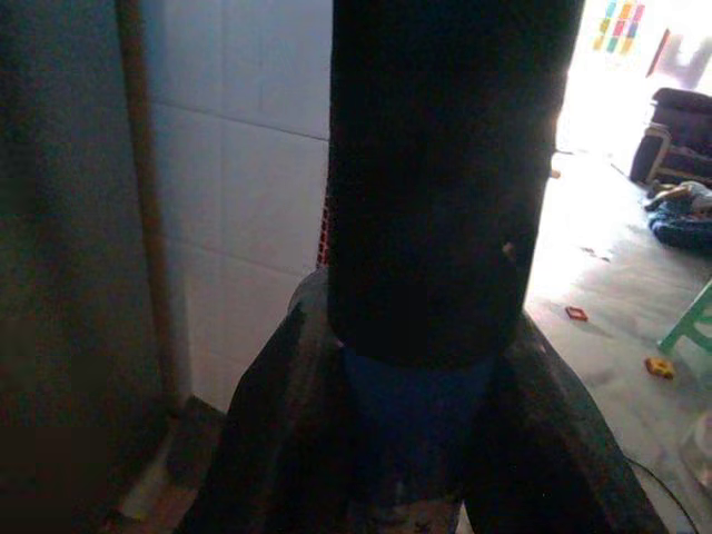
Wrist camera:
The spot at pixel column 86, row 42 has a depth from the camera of 54.0 centimeters.
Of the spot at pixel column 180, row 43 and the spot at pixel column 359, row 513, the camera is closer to the spot at pixel column 359, row 513.
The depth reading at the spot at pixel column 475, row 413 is 6.4 centimeters.
